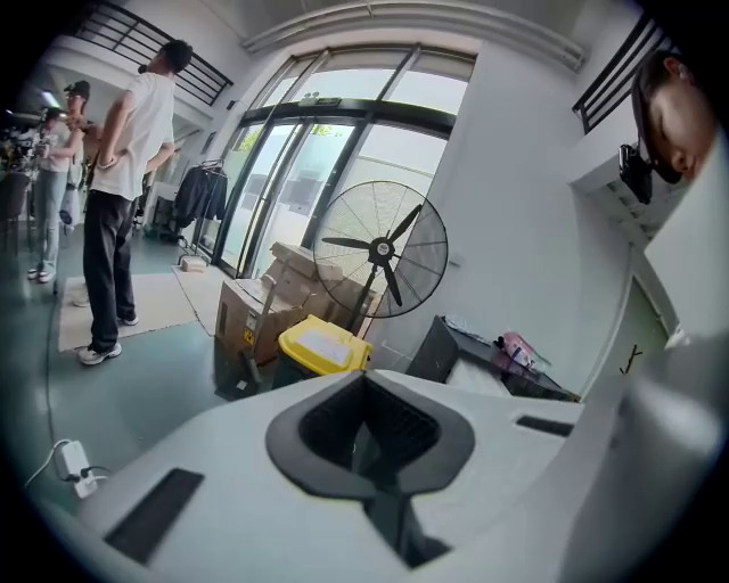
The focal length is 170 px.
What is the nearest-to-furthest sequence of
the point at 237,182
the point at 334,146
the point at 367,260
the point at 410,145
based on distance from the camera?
1. the point at 367,260
2. the point at 410,145
3. the point at 334,146
4. the point at 237,182

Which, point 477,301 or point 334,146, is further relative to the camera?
point 334,146

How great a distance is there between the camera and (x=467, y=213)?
42.55 inches

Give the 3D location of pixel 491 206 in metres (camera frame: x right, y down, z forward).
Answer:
(0.945, -0.613, 1.025)

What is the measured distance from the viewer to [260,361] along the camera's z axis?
993 mm

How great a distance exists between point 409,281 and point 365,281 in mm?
270

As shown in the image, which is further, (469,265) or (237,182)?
(237,182)

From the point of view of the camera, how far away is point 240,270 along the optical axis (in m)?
2.004

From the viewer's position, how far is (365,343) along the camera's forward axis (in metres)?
0.935

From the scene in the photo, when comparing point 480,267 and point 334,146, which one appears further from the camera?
point 334,146

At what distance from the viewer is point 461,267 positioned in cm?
112.6

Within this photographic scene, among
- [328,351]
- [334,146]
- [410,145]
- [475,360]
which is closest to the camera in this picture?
[475,360]

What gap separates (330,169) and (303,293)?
1.431 meters

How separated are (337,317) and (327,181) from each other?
4.835 ft

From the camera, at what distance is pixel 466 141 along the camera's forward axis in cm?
101.1

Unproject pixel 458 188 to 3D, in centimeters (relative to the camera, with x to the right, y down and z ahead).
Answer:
(70.7, -75.4, 107.8)

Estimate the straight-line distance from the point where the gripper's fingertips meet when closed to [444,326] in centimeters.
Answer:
70.4

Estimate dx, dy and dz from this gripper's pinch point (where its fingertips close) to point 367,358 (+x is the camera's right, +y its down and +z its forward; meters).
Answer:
(0.012, 0.299, 0.732)

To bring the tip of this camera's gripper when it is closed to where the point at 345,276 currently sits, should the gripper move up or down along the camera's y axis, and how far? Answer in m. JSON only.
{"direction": "up", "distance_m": 0.132}

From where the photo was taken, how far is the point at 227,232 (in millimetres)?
2115

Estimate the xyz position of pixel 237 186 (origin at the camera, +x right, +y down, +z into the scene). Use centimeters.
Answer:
(-183.9, -151.1, 195.3)

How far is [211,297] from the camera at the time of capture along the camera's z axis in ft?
4.745

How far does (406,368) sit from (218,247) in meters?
2.927

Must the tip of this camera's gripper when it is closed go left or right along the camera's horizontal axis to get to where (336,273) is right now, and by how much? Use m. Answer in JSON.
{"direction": "left", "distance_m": 0.167}

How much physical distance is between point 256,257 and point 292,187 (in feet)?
3.225

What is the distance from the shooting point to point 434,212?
893mm

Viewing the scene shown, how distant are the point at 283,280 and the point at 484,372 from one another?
1355 millimetres
